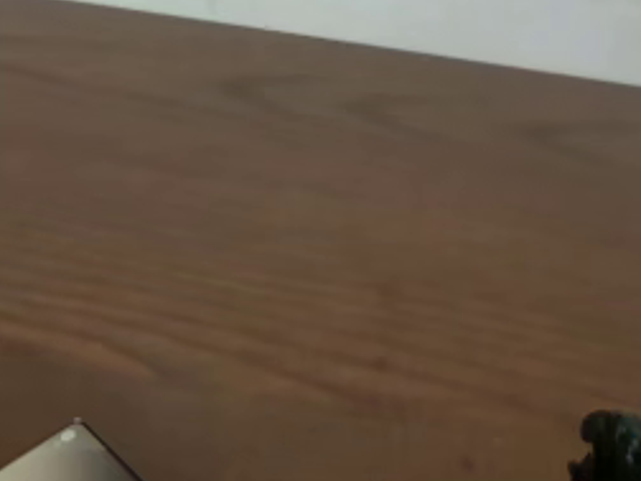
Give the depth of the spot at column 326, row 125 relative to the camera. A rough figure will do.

50 centimeters.

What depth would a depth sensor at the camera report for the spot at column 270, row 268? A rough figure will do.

38 centimeters.

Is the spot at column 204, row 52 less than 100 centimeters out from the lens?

Yes.

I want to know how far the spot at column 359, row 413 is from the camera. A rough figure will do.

32 centimeters.

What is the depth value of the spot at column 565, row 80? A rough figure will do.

62 centimeters.

